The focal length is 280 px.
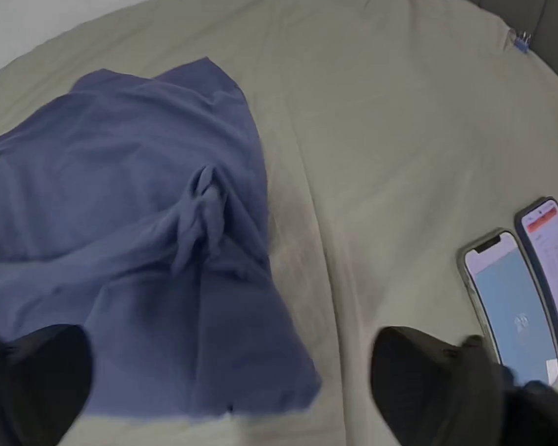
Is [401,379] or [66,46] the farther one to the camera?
[66,46]

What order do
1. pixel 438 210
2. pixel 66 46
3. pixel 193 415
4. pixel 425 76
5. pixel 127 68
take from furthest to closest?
1. pixel 66 46
2. pixel 127 68
3. pixel 425 76
4. pixel 438 210
5. pixel 193 415

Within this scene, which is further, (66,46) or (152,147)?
(66,46)

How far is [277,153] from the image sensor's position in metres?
0.24

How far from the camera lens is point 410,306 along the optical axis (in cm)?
17.8

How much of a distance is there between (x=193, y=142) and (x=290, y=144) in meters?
0.08

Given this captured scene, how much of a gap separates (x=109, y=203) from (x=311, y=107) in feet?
0.69

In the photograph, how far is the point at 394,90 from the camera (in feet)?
0.90

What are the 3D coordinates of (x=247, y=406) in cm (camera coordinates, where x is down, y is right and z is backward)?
(10.6, -1.4, -13.9)

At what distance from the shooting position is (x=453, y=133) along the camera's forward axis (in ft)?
0.81

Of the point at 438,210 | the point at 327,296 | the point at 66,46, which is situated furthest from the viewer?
the point at 66,46

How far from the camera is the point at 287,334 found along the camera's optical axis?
0.16m

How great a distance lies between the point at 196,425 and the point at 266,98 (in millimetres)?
290

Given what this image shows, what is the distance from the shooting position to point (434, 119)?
0.832 ft

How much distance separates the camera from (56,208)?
19.8cm

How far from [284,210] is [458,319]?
0.511 feet

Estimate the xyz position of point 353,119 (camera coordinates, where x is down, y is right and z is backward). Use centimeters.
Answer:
(-9.8, 7.5, -25.3)

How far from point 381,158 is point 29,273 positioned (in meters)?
0.32

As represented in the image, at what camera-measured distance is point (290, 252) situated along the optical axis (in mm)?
197

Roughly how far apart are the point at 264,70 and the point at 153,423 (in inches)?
13.85

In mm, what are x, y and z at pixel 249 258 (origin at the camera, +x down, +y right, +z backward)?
(24, -19, -183)

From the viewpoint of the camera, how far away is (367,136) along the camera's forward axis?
24.4 cm

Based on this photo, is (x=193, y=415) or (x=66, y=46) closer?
(x=193, y=415)
